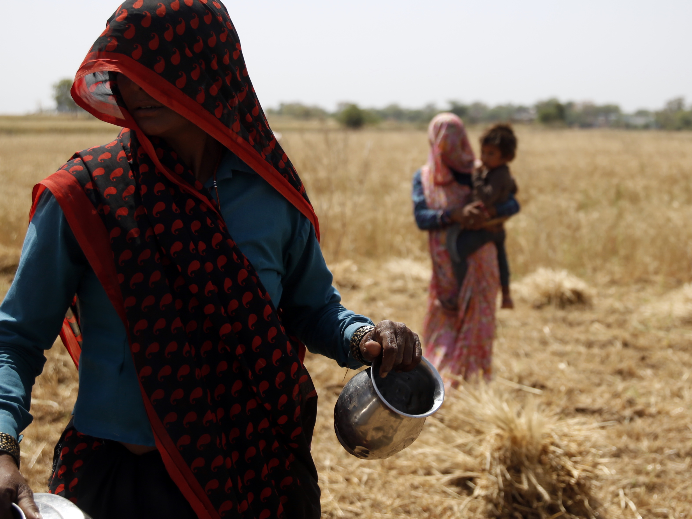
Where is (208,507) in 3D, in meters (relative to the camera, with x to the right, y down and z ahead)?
(-0.26, 0.46, 1.29)

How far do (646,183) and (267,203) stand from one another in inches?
540

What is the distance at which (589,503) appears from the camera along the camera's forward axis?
323 centimetres

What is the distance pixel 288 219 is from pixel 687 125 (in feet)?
254

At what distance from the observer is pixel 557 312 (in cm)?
631

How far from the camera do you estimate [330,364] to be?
512 cm

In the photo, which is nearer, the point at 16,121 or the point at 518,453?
the point at 518,453

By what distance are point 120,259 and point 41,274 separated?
145mm

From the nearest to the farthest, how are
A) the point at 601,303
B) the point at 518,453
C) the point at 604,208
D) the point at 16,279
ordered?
the point at 16,279 → the point at 518,453 → the point at 601,303 → the point at 604,208

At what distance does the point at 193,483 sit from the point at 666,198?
11841mm

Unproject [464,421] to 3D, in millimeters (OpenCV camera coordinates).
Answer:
(667, 914, 3981)

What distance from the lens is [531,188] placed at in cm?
1349

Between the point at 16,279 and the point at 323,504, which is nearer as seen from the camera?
the point at 16,279

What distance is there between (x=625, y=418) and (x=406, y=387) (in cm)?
320

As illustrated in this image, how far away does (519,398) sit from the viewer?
4583mm

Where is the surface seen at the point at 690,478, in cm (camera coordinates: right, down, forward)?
(173, 111, 360)

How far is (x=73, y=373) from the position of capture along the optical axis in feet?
15.1

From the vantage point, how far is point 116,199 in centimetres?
129

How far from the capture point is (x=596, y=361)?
5201 mm

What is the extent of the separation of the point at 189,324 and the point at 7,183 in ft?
45.4

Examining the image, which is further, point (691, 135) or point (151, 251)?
point (691, 135)

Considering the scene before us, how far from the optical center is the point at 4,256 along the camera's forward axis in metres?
7.33

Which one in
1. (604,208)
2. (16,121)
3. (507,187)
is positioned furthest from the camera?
(16,121)
